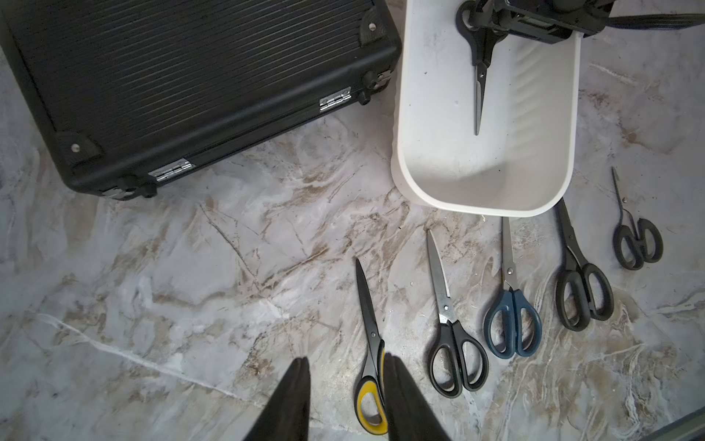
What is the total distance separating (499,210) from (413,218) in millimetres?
84

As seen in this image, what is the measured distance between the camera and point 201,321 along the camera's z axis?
24.7cm

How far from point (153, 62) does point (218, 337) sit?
0.231 m

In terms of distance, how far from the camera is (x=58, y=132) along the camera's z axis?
0.180m

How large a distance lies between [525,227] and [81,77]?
42.8 cm

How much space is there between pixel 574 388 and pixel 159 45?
518 mm

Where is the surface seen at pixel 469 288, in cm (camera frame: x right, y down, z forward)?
(13.4, 6.4, 27.5)

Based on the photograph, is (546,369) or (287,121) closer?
(287,121)

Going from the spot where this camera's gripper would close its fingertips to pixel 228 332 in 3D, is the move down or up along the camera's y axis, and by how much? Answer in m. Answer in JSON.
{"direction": "down", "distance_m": 0.050}

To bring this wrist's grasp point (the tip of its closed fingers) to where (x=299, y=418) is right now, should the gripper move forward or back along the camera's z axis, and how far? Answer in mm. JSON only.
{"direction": "back", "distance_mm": 19}

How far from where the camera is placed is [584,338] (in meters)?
0.287

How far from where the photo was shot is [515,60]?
0.284 m

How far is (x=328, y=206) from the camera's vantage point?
262 mm

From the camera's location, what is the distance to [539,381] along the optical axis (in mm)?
280

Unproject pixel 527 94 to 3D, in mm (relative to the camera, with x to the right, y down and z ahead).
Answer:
(195, -134, 268)

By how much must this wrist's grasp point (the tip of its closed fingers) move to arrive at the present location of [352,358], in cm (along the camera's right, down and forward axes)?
(0.4, 8.0, 16.5)

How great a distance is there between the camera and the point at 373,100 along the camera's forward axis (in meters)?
0.269

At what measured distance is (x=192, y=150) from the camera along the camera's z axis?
20.7 centimetres

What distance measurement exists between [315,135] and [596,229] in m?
0.343

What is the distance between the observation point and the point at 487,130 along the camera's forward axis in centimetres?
28.0

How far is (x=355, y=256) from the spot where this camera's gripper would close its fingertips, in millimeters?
169

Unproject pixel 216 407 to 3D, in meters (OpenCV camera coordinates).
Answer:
(-0.132, 0.169, 0.246)

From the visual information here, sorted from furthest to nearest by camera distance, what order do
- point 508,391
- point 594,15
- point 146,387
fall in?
1. point 508,391
2. point 146,387
3. point 594,15

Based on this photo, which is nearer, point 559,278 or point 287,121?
point 287,121

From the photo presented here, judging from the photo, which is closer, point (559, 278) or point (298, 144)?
point (298, 144)

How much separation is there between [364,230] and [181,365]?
0.222m

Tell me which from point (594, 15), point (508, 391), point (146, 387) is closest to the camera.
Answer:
point (594, 15)
